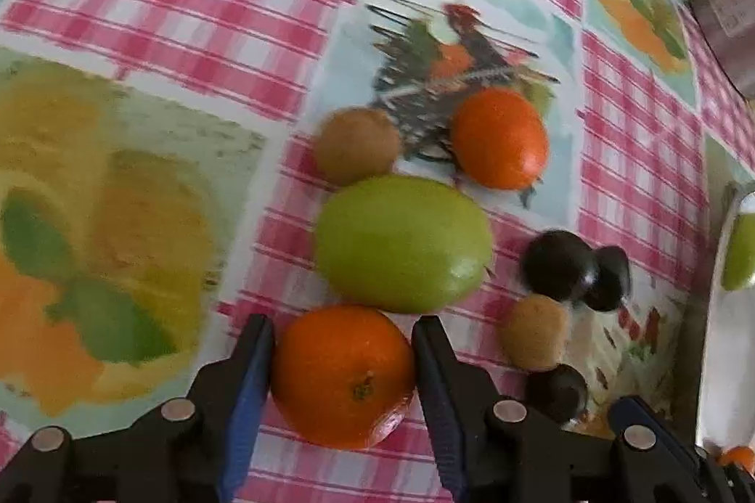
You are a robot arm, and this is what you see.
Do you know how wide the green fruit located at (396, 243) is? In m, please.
0.050m

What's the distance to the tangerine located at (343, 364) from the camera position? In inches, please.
4.0in

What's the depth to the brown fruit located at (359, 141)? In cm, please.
12.7cm

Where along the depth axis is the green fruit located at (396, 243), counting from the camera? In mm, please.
111mm

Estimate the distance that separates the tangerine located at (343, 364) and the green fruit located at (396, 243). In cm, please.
3.3cm

